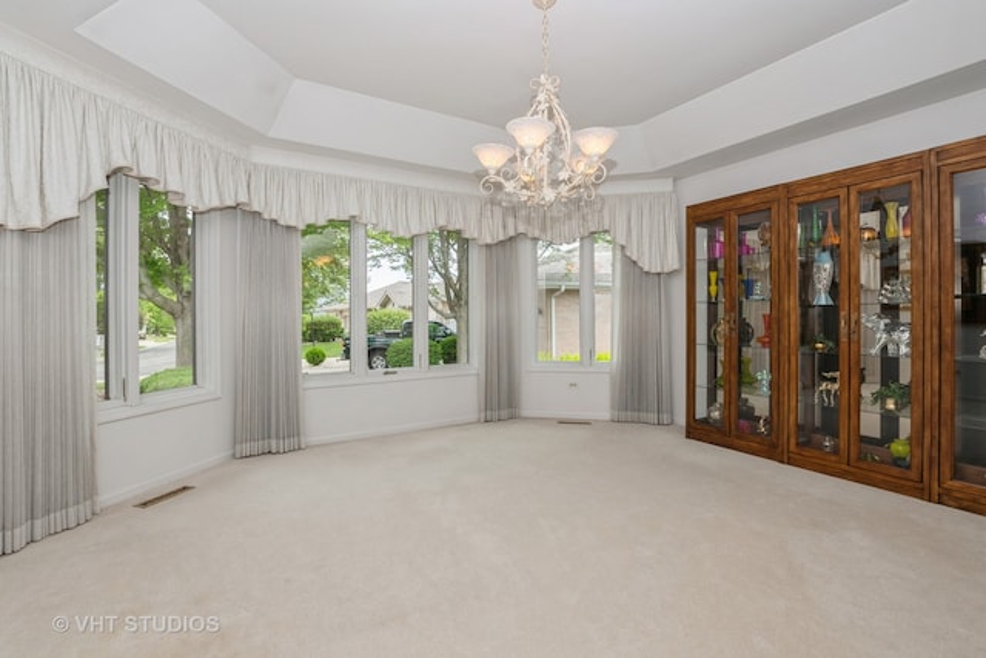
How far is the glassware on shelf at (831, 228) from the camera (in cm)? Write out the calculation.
Endpoints: (830, 209), (830, 247)
Real size ≈ 27.6 cm
Apparent size = 247 − 209 = 38 px
Focal length ≈ 490 px
Distance = focal length × real size ÷ apparent size = 490 × 27.6 ÷ 38 = 355.9 cm
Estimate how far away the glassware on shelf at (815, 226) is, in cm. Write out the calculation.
Endpoints: (814, 206), (814, 242)
Real size ≈ 27.3 cm
Apparent size = 242 − 206 = 36 px
Distance = focal length × real size ÷ apparent size = 490 × 27.3 ÷ 36 = 371.6 cm
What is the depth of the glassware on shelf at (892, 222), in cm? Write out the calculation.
Endpoints: (891, 201), (891, 238)
Real size ≈ 24.7 cm
Apparent size = 238 − 201 = 37 px
Distance = focal length × real size ÷ apparent size = 490 × 24.7 ÷ 37 = 327.1 cm
